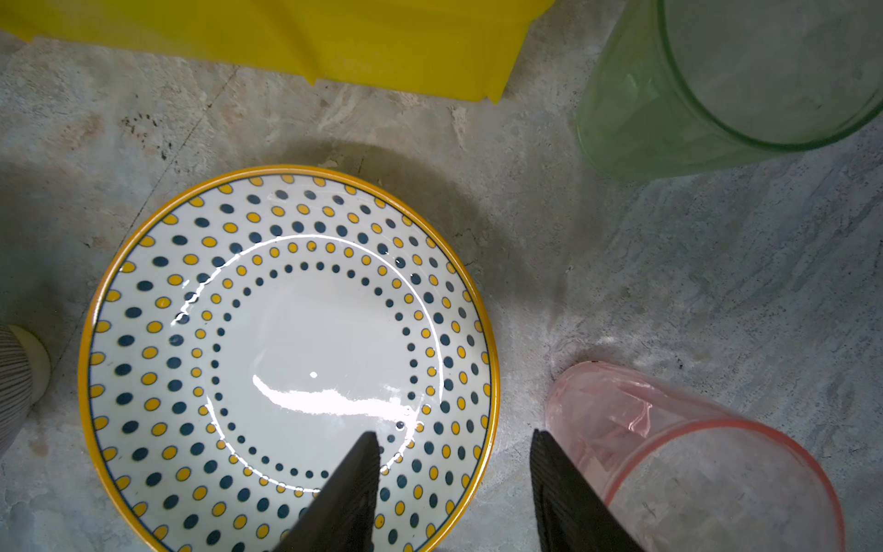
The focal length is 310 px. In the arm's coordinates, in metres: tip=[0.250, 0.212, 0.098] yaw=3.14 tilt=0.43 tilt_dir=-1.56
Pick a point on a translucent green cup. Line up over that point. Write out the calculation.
Translucent green cup: pixel (795, 62)
Where the gripper would land: (451, 363)
Error right in the picture ≈ 0.138 m
Error up in the picture ≈ 0.128 m
Picture right, in the arm's axes = (cos(yaw), sin(yaw)) = (cos(3.14), sin(3.14)) = (-1.000, 0.002)
Picture up, in the arm's axes = (-sin(yaw), cos(yaw)) = (-0.002, -1.000)
Move = error right × picture right + error up × picture up = 0.138 × (-1.000, 0.002) + 0.128 × (-0.002, -1.000) = (-0.138, -0.128) m
Target = tip + move = (0.250, 0.212) + (-0.138, -0.128) = (0.112, 0.084) m
Distance to move = √((-0.138)² + (-0.128)²) = 0.188 m
Lined up before moving (within 0.02 m)? 0.188 ≥ 0.02, so no
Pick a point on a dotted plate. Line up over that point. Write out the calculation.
Dotted plate: pixel (289, 324)
Where the gripper would land: (451, 363)
Error right in the picture ≈ -0.095 m
Error up in the picture ≈ 0.019 m
Picture right, in the arm's axes = (cos(yaw), sin(yaw)) = (cos(3.14), sin(3.14)) = (-1.000, 0.002)
Picture up, in the arm's axes = (-sin(yaw), cos(yaw)) = (-0.002, -1.000)
Move = error right × picture right + error up × picture up = -0.095 × (-1.000, 0.002) + 0.019 × (-0.002, -1.000) = (0.095, -0.019) m
Target = tip + move = (0.250, 0.212) + (0.095, -0.019) = (0.345, 0.193) m
Distance to move = √(0.095² + (-0.019)²) = 0.097 m
Lined up before moving (within 0.02 m)? 0.097 ≥ 0.02, so no
